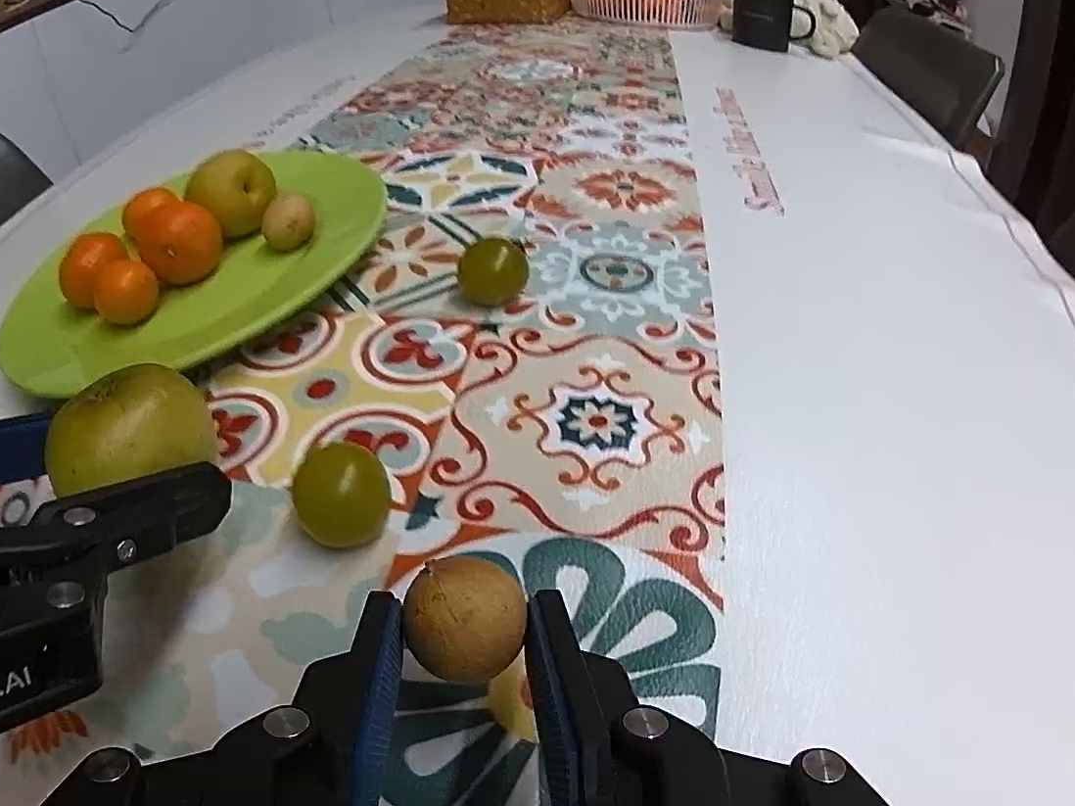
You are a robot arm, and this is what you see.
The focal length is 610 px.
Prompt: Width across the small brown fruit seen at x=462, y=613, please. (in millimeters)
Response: around 23 mm

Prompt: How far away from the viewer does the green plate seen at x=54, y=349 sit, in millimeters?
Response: around 238 mm

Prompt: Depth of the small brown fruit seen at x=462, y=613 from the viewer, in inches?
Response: around 4.1 in

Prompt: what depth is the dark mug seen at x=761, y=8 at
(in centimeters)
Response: around 56.6 cm

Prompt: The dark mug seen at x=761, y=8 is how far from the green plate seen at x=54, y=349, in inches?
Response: around 33.7 in

